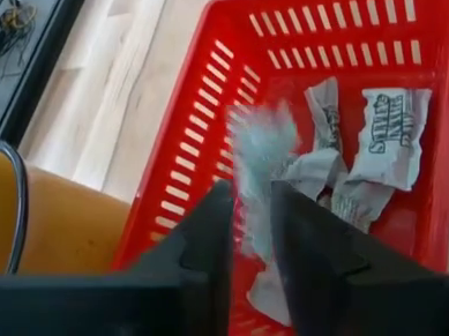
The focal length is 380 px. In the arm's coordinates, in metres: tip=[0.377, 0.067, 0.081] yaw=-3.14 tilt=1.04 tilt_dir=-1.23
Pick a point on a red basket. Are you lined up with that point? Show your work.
Red basket: pixel (367, 25)
Where the gripper would land if lowered straight down: (324, 258)
Offset right in the image ~ 0.044 m
Offset up in the image ~ 0.082 m
Image right, in the arm's axes = (cos(yaw), sin(yaw)) = (cos(-3.14), sin(-3.14)) = (-1.000, -0.002)
Image up, in the arm's axes = (-sin(yaw), cos(yaw)) = (0.002, -1.000)
Move = offset right * image right + offset up * image up = 0.044 * (-1.000, -0.002) + 0.082 * (0.002, -1.000) = (-0.044, -0.082) m
Target = tip + move = (0.377, 0.067) + (-0.044, -0.082) = (0.333, -0.015) m
Distance to move = sqrt((-0.044)**2 + (-0.082)**2) = 0.093 m
Lined up (within 0.02 m)? 0.093 >= 0.02, so no
